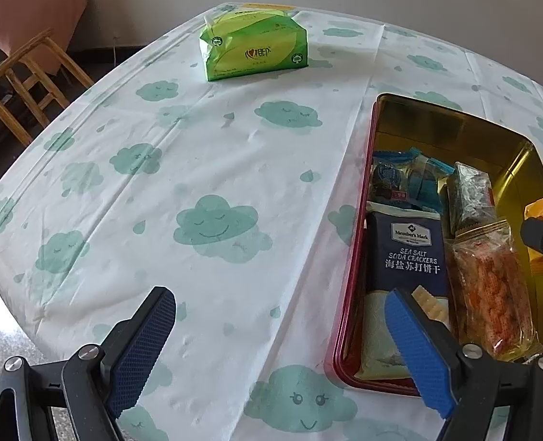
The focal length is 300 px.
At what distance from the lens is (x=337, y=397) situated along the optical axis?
0.514ft

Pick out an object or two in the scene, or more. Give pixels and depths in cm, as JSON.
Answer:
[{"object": "cloud-print tablecloth", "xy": [196, 153], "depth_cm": 27.4}, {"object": "tin", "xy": [514, 162], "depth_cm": 22.8}]

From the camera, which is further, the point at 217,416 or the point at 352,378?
the point at 217,416

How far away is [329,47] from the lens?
1.284ft

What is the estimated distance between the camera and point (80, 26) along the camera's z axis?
1527mm

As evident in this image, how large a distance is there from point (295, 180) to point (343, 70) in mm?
205

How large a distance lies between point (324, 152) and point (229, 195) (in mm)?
97

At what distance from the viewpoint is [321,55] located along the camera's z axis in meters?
0.374

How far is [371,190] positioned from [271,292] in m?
0.110

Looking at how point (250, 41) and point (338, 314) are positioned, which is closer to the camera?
point (338, 314)

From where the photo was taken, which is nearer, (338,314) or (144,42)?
(338,314)

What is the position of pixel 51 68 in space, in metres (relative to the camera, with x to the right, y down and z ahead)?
(-1.474, -0.988, 1.368)

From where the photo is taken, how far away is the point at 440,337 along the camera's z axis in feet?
0.249

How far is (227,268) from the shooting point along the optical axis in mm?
209

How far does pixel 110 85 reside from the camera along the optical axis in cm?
37.5

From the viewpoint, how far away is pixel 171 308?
0.104m

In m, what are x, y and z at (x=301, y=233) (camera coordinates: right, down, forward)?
(0.022, 0.010, 0.222)

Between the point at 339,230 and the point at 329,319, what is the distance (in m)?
0.069
